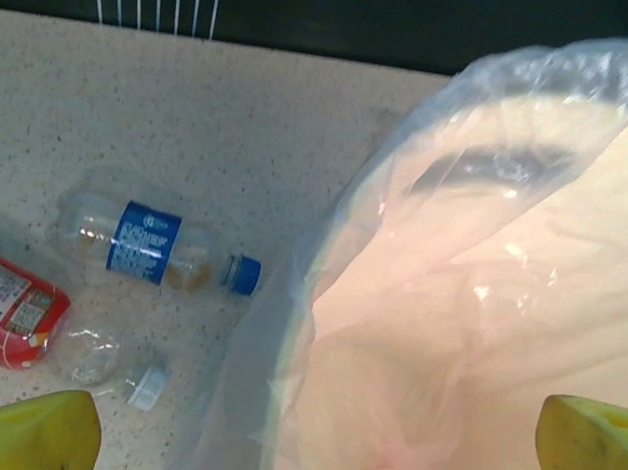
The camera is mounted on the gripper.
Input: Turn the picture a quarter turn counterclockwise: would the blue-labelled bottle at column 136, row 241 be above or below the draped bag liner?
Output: Below.
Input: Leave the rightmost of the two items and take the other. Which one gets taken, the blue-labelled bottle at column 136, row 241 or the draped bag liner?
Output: The blue-labelled bottle.
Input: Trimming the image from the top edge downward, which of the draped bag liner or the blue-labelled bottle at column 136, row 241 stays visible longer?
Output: The draped bag liner.
